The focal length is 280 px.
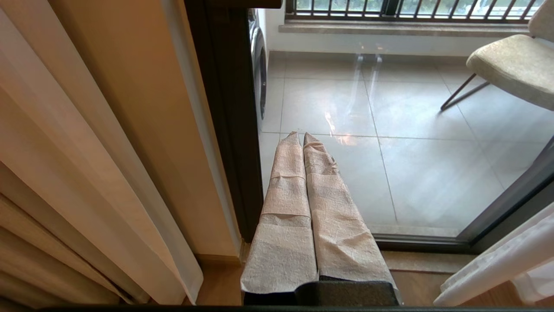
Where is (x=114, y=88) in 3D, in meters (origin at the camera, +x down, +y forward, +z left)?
(-0.143, 0.540, 0.319)

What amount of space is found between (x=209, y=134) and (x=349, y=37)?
1670 mm

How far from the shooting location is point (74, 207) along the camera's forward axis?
57.6 cm

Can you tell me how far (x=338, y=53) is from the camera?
2.112 metres

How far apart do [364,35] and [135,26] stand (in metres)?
1.874

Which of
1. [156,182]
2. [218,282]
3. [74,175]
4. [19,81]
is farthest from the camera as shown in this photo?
[218,282]

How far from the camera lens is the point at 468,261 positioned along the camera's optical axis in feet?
4.207

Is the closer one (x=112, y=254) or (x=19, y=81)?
(x=19, y=81)

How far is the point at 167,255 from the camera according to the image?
806 millimetres

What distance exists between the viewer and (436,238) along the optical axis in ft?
4.206

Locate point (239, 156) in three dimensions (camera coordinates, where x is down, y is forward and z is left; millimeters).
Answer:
(-17, 823, 116)

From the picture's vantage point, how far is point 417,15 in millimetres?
1908

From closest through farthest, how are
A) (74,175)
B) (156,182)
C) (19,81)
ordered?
(19,81)
(74,175)
(156,182)

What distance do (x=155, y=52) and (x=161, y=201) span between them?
16.04 inches

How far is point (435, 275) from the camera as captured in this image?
1.241 m

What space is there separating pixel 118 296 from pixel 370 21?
82.82 inches

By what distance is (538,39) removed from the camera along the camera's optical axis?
135.1cm

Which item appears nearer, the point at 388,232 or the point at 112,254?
the point at 112,254

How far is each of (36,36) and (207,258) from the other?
3.295ft

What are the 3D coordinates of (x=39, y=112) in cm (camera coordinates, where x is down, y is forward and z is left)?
(-7.6, 41.6, 36.0)

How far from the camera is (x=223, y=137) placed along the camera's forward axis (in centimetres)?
75.0

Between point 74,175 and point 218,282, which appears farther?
point 218,282

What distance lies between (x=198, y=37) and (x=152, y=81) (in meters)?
0.121
